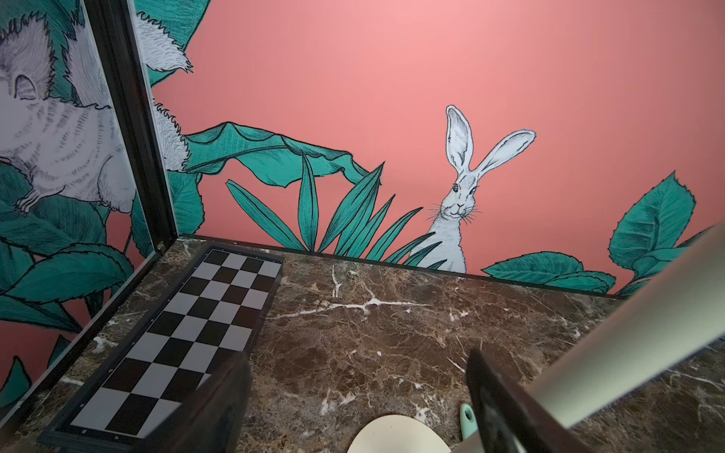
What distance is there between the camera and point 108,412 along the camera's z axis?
22.3 cm

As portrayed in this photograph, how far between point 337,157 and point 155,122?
281 mm

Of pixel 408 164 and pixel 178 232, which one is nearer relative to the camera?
pixel 408 164

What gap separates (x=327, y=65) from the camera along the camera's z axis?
0.360m

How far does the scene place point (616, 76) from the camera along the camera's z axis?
1.271ft

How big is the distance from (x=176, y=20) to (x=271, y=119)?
15.4cm

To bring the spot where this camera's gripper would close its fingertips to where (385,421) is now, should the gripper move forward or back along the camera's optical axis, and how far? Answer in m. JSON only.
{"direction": "forward", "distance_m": 0.195}

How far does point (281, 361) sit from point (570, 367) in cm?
30.6

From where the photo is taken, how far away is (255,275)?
37.6cm

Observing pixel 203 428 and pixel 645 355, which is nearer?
pixel 203 428

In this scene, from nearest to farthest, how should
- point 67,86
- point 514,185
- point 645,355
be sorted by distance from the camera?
point 645,355 < point 67,86 < point 514,185

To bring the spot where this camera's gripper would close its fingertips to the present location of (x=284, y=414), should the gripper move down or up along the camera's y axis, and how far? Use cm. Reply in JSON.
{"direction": "down", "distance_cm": 15.1}

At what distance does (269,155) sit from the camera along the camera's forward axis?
0.422 m

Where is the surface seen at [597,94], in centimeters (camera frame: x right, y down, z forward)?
(38.1, -18.4, 40.0)

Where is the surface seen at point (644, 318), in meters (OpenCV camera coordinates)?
(0.098, 0.032, 0.086)

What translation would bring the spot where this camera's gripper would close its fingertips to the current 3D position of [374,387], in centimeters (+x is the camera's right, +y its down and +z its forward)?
(2.3, 14.8, 22.5)

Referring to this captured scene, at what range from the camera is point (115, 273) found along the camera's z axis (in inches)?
15.40

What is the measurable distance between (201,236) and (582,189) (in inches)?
28.97

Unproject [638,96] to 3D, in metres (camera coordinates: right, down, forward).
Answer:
(0.449, -0.184, 0.403)

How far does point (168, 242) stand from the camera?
1.532 ft

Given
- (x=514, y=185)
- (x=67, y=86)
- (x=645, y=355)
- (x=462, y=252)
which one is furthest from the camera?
(x=462, y=252)

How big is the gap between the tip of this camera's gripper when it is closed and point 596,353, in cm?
9.2

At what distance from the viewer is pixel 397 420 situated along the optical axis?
0.964 ft

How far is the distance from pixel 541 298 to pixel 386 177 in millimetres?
402

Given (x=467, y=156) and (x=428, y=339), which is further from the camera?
(x=467, y=156)

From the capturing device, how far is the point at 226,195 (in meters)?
0.455

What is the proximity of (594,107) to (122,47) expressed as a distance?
27.09 inches
